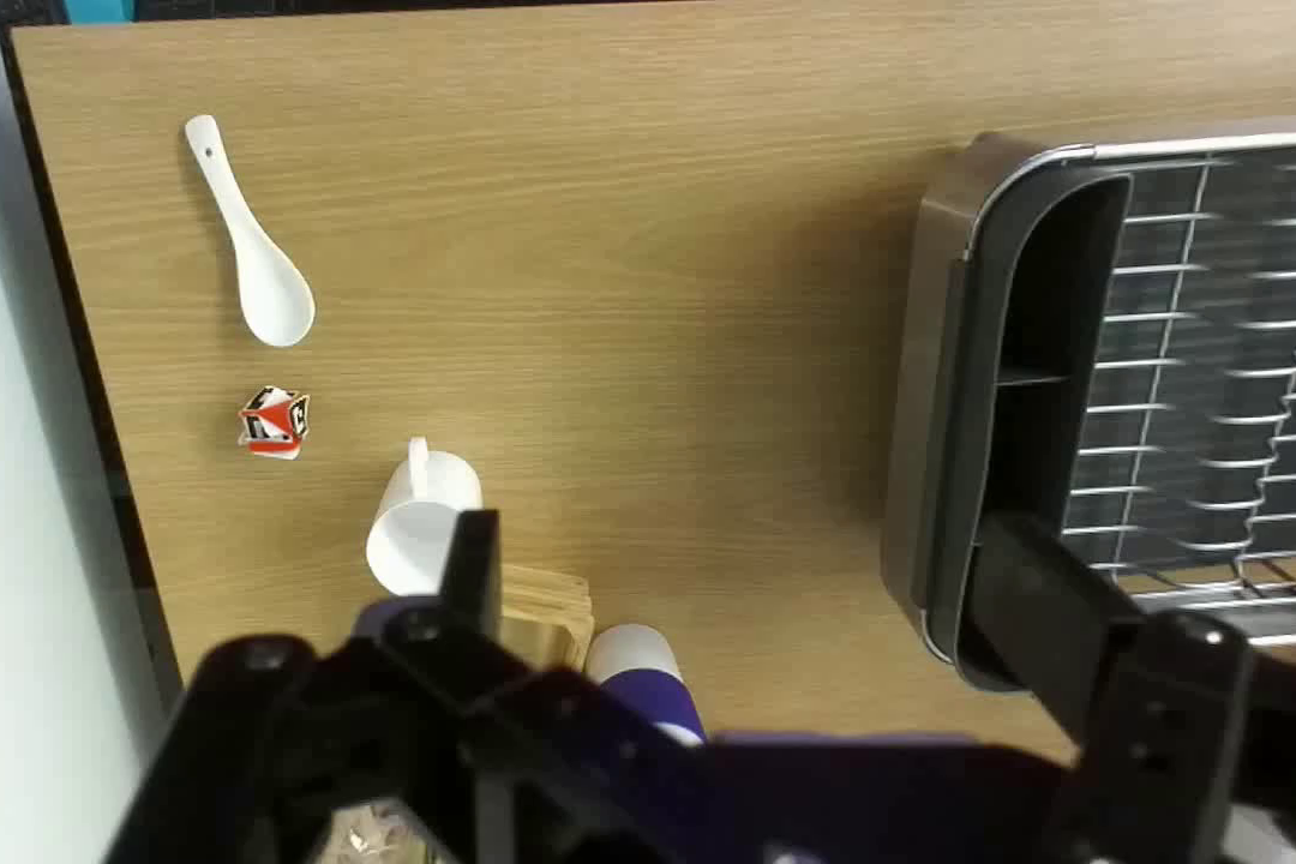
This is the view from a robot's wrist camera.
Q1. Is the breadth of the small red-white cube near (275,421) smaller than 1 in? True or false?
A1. False.

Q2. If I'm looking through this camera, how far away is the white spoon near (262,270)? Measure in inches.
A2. The camera is 21.3 in from the white spoon near (262,270).

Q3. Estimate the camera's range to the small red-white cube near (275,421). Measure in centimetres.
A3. I'd estimate 55.5 cm.

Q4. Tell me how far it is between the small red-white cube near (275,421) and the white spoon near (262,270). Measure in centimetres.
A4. I'd say 9.4 cm.

